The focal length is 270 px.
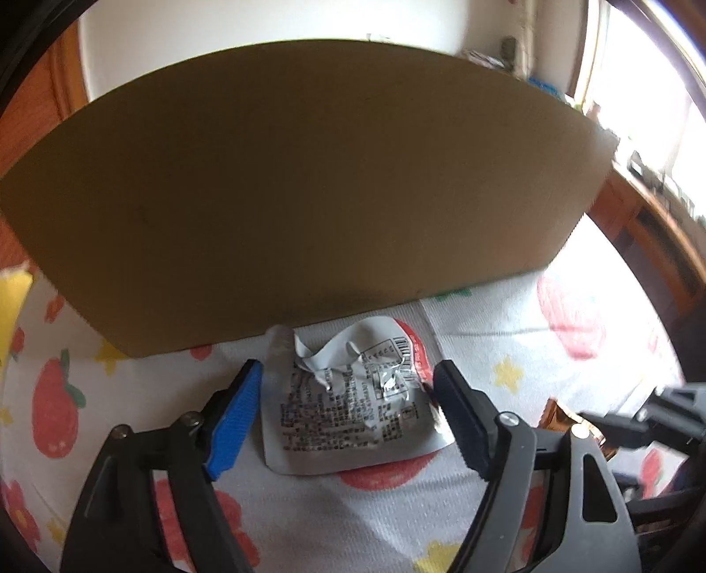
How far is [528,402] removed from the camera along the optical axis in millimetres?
108

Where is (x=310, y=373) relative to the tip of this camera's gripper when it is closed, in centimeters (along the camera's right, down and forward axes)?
(-1.5, -0.3, -2.9)

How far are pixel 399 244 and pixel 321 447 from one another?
8.2cm

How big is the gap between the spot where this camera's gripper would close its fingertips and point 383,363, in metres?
0.03

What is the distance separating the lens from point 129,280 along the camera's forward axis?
71mm

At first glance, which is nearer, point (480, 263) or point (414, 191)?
point (414, 191)

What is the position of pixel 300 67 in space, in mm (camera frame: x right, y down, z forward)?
(-11, -47, 42)

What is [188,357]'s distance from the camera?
116 millimetres

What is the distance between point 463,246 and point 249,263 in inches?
3.55

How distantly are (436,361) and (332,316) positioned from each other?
0.06 m

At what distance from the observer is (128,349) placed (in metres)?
0.10

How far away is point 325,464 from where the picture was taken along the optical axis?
0.286 feet

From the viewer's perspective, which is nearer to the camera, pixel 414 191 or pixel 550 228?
pixel 414 191

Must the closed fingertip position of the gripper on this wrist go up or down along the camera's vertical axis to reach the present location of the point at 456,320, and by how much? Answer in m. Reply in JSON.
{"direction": "up", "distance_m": 0.020}

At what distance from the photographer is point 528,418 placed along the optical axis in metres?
0.10

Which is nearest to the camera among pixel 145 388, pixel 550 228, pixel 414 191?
pixel 414 191

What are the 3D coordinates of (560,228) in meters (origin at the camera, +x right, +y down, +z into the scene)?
(0.132, -0.040, 0.130)

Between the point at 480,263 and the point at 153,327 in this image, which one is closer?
the point at 153,327

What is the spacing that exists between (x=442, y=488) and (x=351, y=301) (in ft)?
0.31

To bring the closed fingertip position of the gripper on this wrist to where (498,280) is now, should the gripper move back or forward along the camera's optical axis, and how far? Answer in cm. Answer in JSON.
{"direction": "forward", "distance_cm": 2.6}

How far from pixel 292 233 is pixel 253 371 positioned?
58mm

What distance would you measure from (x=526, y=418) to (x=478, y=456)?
0.07 metres

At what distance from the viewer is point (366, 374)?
3.91 inches

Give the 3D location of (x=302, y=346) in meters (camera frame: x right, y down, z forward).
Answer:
(-0.020, 0.022, 0.110)

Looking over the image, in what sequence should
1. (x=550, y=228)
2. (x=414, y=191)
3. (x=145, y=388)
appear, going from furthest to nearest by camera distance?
1. (x=550, y=228)
2. (x=145, y=388)
3. (x=414, y=191)

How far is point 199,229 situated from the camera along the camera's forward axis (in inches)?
2.67

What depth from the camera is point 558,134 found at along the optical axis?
70mm
